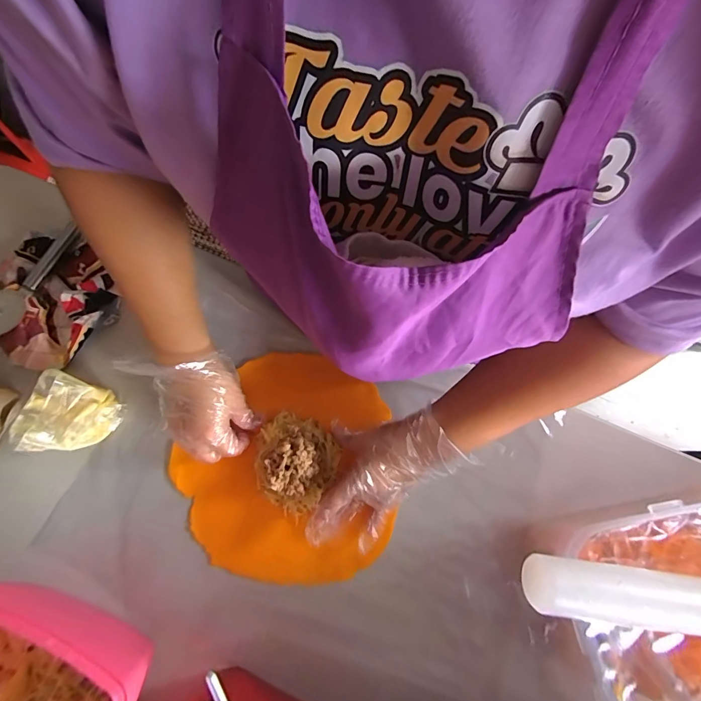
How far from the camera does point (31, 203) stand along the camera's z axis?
1.765ft

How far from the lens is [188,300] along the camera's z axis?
1.186ft

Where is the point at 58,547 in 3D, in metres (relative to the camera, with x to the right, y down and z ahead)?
(-0.321, 0.217, 0.399)

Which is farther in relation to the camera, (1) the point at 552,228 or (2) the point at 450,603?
(2) the point at 450,603

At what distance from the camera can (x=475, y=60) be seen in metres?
0.122

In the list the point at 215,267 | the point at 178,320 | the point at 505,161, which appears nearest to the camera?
the point at 505,161

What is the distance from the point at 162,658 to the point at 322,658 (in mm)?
154

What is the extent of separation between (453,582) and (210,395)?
32.8 cm

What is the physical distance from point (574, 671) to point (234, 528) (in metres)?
0.332

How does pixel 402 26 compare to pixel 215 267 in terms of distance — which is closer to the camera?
pixel 402 26

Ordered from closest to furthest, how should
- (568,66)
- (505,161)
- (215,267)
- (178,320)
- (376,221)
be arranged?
1. (568,66)
2. (505,161)
3. (376,221)
4. (178,320)
5. (215,267)

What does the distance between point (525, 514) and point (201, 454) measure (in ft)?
1.225

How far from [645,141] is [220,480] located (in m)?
0.450

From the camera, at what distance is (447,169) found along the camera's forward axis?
0.158m

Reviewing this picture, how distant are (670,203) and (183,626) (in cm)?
50.2

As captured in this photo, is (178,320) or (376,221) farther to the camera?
(178,320)

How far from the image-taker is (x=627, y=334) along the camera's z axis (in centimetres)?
27.0

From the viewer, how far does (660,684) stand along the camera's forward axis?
0.944ft

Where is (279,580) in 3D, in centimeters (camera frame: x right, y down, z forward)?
(-7.6, 24.7, 38.9)

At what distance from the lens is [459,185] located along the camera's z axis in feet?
0.523

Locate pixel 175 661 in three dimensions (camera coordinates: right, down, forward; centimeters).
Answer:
(-16.8, 29.8, 34.9)

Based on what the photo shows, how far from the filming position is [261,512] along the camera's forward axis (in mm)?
411

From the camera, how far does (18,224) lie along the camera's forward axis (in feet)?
1.740
